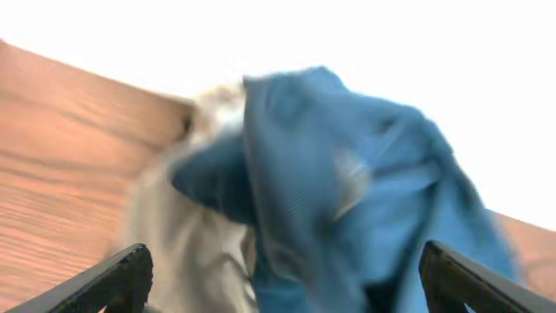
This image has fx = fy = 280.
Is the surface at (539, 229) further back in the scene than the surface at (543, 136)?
Yes.

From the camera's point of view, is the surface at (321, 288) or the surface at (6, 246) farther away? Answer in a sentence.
The surface at (6, 246) is more distant.

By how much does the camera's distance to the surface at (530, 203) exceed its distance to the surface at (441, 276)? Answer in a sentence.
Depth difference is 382 mm.

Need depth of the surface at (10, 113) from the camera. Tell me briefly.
Looks like 310 mm.

